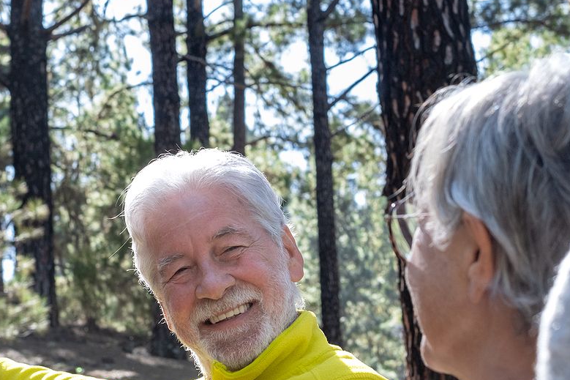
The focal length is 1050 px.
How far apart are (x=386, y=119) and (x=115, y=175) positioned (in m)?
11.8

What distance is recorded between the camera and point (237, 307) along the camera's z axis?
2.34m

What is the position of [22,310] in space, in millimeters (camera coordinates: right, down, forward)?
(-2781, 1280, 11174)

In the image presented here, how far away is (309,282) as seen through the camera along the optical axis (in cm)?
3075

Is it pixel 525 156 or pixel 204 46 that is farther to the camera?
pixel 204 46

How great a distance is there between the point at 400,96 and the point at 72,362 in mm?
7220

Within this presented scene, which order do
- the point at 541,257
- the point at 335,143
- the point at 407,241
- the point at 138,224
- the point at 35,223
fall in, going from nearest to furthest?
the point at 541,257 < the point at 407,241 < the point at 138,224 < the point at 35,223 < the point at 335,143

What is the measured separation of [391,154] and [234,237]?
6.29ft

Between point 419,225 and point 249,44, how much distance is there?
17.0 metres

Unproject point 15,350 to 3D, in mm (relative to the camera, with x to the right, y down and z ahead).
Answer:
(-2749, 1638, 10766)

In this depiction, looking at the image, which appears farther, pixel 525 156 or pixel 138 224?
pixel 138 224

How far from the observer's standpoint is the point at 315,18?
47.0 feet

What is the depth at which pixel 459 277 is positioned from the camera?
1.23 metres

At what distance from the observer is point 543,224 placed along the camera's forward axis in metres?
1.16

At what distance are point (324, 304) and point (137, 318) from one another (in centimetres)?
406

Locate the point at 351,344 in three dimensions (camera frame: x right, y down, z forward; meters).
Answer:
(2.73, 6.33, 42.93)

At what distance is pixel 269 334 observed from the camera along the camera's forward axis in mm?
2301

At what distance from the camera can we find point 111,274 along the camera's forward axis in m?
16.1

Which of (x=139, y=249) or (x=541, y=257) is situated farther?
(x=139, y=249)

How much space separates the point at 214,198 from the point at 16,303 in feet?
32.4

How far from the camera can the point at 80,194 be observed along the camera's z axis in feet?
64.8

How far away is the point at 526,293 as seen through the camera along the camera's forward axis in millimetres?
1188

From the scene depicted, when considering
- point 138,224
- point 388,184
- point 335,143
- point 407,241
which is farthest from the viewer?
point 335,143
